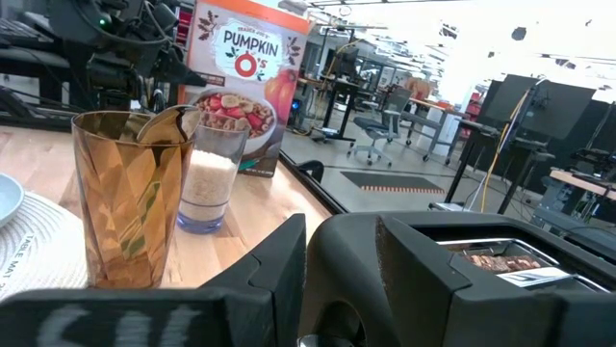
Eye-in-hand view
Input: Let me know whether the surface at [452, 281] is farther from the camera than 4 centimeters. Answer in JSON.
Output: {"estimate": true}
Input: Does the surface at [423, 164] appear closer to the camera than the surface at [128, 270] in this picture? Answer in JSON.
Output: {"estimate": false}
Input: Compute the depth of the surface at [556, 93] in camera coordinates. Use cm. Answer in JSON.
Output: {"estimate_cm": 282.2}
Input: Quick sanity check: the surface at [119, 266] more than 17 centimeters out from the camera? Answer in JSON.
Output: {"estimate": true}
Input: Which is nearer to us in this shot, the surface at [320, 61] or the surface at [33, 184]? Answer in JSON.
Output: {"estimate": "surface at [33, 184]"}
